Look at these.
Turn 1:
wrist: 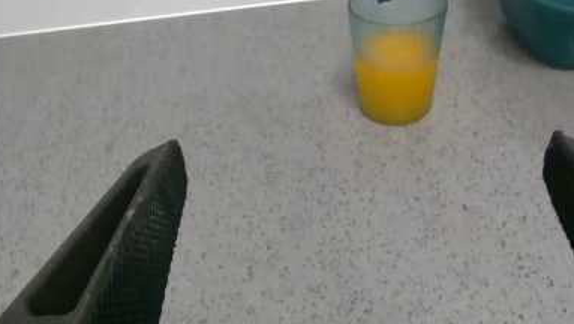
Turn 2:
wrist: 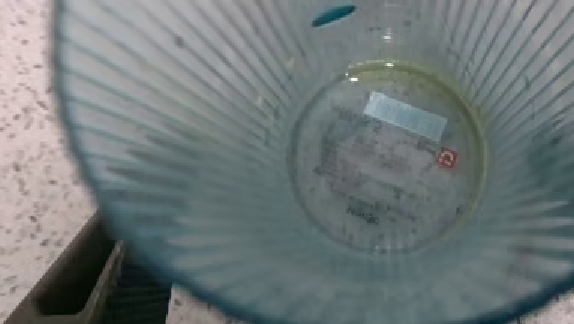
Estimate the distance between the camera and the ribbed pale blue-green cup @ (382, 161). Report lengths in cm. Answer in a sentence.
From where the picture was taken, the ribbed pale blue-green cup @ (382, 161) is about 15.8 cm away.

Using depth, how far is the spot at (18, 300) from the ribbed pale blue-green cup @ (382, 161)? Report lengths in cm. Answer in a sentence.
The spot at (18, 300) and the ribbed pale blue-green cup @ (382, 161) sit about 13.9 cm from each other.

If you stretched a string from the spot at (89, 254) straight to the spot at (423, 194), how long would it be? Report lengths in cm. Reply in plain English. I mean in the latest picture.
Straight-line distance, the spot at (89, 254) to the spot at (423, 194): 10.2 cm.

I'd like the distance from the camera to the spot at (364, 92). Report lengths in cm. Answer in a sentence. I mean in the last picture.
The spot at (364, 92) has a depth from the camera of 16.2 cm.

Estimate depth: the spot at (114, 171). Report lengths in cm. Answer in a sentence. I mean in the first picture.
The camera's distance to the spot at (114, 171) comes out to 42.7 cm.

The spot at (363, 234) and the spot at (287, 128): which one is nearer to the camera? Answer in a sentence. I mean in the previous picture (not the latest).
Comparing how far the spot at (363, 234) and the spot at (287, 128) are from the camera, the nearer is the spot at (363, 234).

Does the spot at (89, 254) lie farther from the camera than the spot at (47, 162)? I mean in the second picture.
No

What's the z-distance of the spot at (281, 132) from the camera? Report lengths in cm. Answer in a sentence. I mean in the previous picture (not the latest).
Looking through the camera, the spot at (281, 132) is about 44.1 cm away.

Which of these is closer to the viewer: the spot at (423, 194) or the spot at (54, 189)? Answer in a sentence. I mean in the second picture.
Comparing how far the spot at (423, 194) and the spot at (54, 189) are from the camera, the nearer is the spot at (423, 194).

